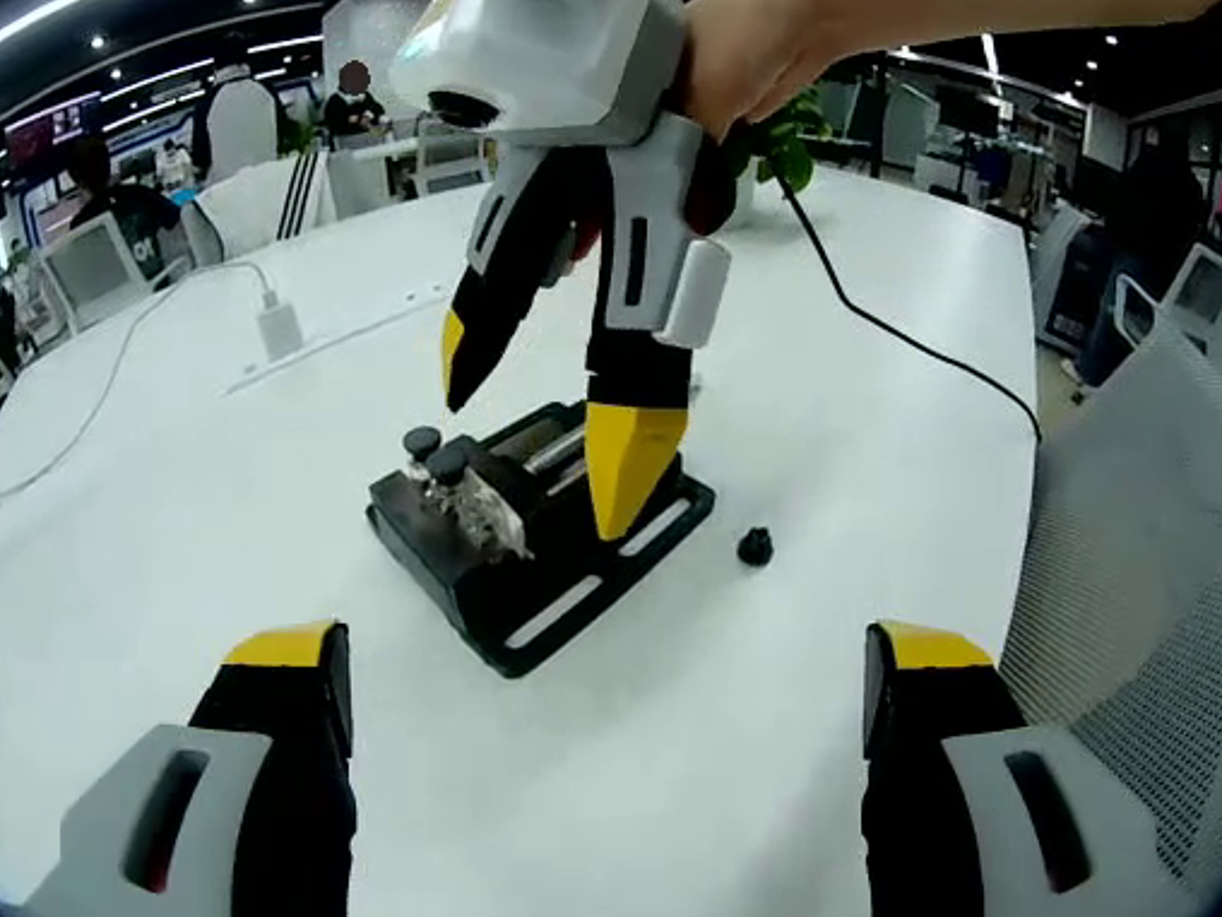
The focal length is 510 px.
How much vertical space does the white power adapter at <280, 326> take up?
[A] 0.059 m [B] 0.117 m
A

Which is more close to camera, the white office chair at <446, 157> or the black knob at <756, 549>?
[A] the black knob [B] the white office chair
A

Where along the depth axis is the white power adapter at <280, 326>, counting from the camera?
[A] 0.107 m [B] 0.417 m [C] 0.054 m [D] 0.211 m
B

